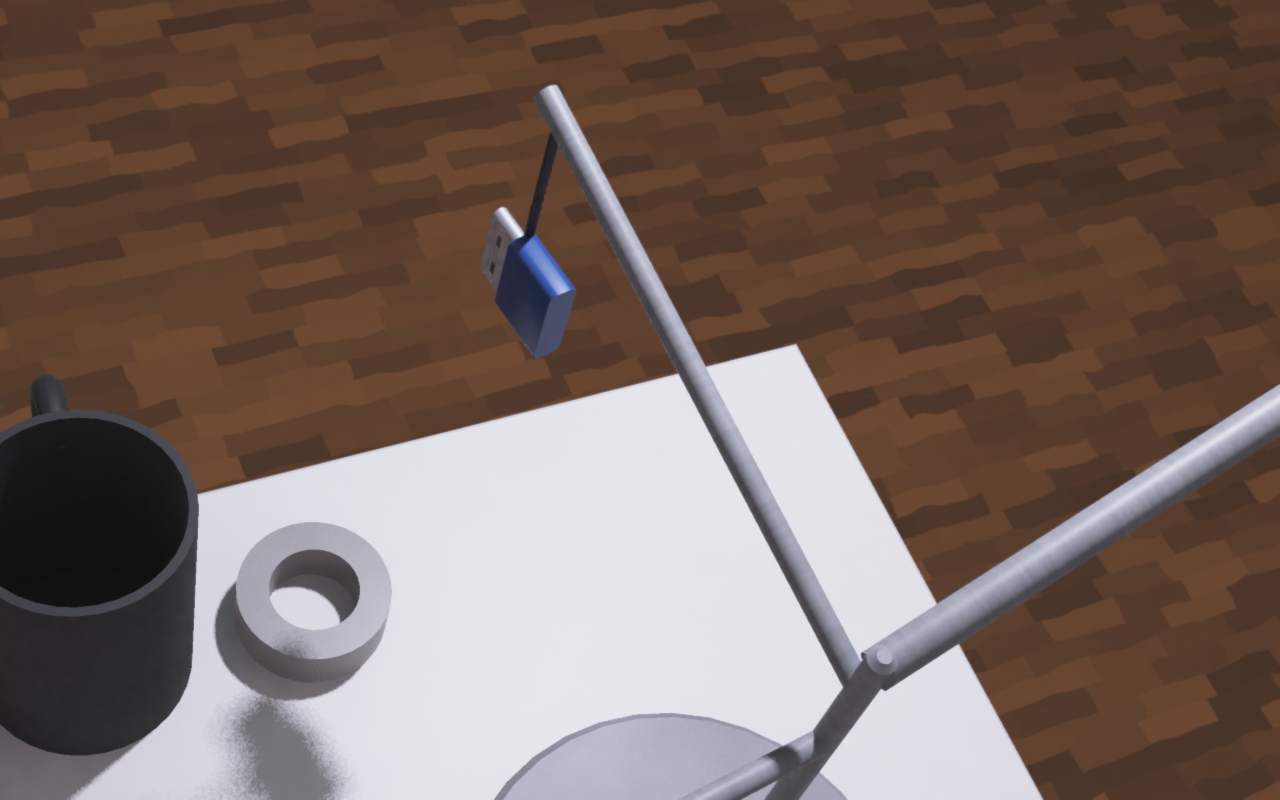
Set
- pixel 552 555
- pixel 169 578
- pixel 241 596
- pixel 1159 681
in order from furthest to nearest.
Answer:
pixel 1159 681 → pixel 552 555 → pixel 241 596 → pixel 169 578

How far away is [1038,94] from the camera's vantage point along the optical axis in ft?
7.16

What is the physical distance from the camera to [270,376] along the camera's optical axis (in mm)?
1755

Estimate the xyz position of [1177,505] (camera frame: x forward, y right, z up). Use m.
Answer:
(1.897, 0.537, -0.105)

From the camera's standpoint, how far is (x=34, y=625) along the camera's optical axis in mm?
562

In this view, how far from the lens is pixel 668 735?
26.60 inches

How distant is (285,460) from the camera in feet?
5.61

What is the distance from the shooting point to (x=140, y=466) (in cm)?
61.2

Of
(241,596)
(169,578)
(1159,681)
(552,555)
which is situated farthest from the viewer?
(1159,681)

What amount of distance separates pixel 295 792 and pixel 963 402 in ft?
4.41

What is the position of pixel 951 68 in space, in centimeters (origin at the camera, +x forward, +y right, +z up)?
(217.6, 35.7, 38.0)

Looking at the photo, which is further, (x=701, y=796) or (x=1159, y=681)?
(x=1159, y=681)

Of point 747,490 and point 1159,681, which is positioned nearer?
point 747,490

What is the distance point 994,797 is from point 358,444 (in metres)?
1.10

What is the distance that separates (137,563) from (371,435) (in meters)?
1.08

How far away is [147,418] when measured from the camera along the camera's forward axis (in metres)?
1.70

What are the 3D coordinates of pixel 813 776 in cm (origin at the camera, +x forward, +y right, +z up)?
(52.2, 4.8, -10.3)

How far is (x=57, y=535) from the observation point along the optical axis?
65.0 cm

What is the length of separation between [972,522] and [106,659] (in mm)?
1338

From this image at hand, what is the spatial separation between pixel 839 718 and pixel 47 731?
28.2 cm

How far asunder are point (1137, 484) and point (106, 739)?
1.153 feet

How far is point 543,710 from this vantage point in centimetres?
68.6
